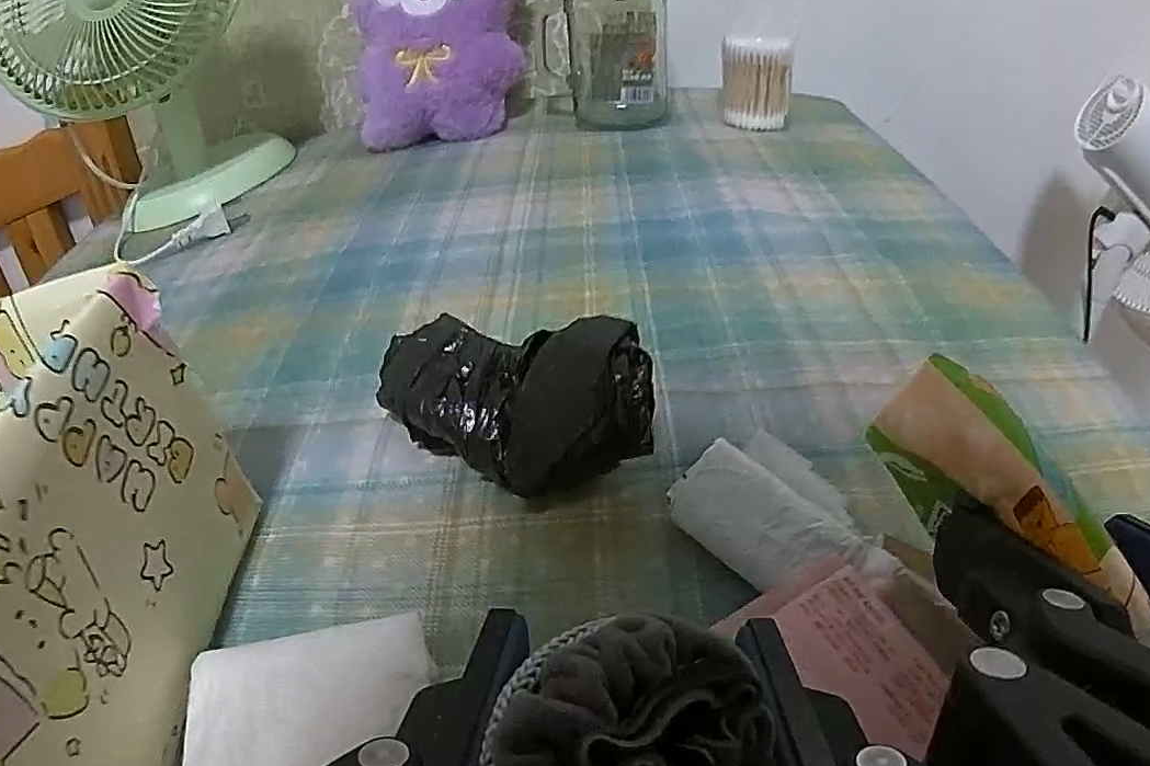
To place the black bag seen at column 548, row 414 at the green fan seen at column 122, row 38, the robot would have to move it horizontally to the left in the image.
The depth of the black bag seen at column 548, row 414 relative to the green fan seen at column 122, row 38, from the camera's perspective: closer.
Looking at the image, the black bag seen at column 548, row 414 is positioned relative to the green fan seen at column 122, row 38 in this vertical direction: down.
